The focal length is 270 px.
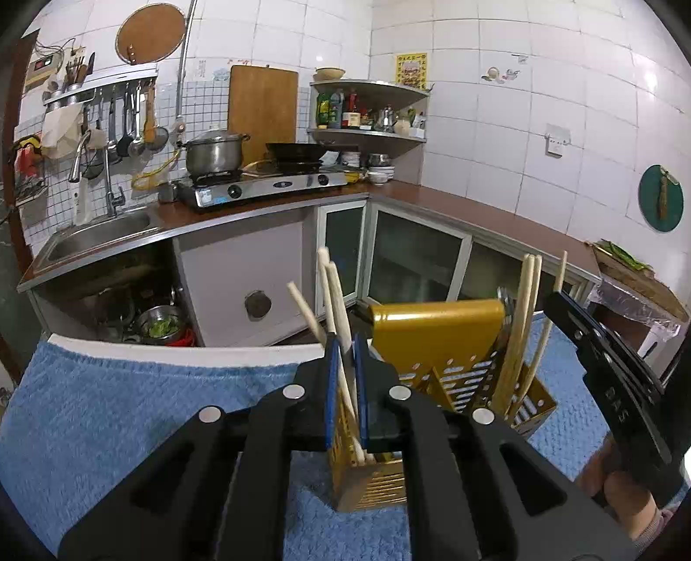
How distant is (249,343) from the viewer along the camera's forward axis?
1180 mm

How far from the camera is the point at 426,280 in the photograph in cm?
123.1

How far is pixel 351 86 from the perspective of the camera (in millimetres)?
1302

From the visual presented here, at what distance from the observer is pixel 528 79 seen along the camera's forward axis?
0.90 metres

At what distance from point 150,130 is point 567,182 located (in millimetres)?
2043

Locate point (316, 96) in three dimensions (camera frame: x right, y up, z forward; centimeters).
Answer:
(-18.1, 116.6, 141.3)

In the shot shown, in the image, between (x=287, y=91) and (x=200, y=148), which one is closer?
(x=200, y=148)

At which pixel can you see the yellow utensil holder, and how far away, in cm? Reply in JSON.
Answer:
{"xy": [438, 341], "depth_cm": 17.4}

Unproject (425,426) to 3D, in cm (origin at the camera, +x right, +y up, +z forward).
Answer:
(2.2, -4.1, 6.5)

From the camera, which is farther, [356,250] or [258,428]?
[356,250]

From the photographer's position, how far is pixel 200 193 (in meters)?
0.79

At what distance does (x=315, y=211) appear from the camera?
1.10 metres

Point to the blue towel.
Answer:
[128,398]

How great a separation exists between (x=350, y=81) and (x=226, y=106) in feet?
2.32

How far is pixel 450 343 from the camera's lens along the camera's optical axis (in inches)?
6.99

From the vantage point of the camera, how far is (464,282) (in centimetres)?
108.1

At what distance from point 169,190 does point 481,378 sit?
130.3cm

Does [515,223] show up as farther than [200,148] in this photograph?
Yes

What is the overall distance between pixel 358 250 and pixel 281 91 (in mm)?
1035
